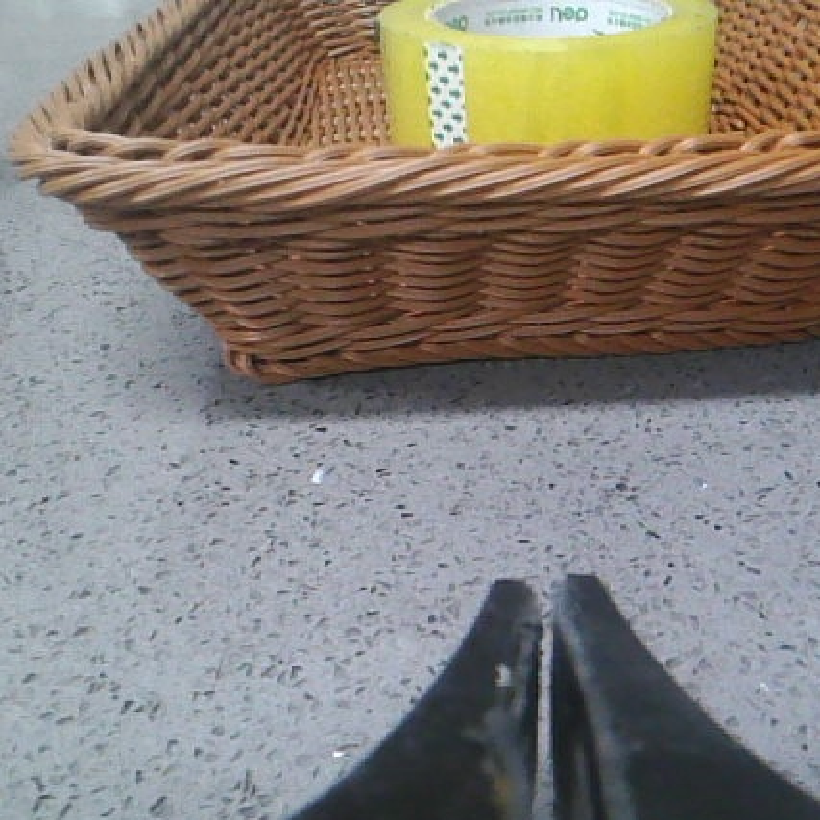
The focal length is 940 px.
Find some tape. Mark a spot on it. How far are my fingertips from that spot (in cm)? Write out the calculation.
Where the fingertips would meet: at (535, 691), depth ≈ 11.6 cm
Tape: at (481, 72), depth ≈ 27.3 cm
Ahead = object depth - fingertip depth = 27.3 - 11.6 = 15.7 cm
Right of the fingertips ≈ -1.6 cm
Down from the fingertips ≈ -13.4 cm
Straight-line distance = sqrt(ahead^2 + right^2 + down^2) = sqrt(15.7^2 + (-1.6)^2 + (-13.4)^2) = 20.7 cm
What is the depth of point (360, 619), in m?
0.18
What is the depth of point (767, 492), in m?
0.21
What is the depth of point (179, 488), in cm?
21.1
